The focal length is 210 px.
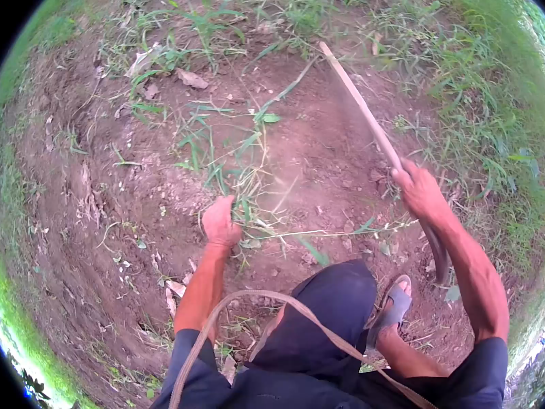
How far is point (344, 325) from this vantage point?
12.12 inches

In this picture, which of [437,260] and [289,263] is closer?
[437,260]

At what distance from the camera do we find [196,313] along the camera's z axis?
12.54 inches

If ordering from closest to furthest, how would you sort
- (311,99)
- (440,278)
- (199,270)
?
1. (440,278)
2. (199,270)
3. (311,99)

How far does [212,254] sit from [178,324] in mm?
187

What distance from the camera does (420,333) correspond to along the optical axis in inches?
22.62

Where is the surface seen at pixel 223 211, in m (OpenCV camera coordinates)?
(-0.107, 0.014, 0.454)

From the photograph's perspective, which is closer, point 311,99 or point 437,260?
point 437,260

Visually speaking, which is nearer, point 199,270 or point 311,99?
point 199,270

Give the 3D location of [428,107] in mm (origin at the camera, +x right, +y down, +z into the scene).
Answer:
(499, -321, 486)

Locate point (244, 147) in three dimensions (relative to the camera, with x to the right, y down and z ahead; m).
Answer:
(-0.055, -0.109, 0.388)

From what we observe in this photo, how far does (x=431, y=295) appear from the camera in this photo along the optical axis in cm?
59.9

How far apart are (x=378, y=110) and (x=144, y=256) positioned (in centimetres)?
84.0

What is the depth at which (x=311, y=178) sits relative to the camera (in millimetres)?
508

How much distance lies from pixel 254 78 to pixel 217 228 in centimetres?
39.4

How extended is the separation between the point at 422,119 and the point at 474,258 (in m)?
0.488

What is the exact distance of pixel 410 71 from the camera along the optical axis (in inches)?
18.01

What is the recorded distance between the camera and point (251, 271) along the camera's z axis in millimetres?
518

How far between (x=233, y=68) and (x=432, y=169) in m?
0.673

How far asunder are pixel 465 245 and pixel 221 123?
584mm

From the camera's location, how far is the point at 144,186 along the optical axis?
47.6cm

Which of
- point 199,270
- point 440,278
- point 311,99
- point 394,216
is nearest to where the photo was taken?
point 440,278

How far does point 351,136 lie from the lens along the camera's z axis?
498 mm
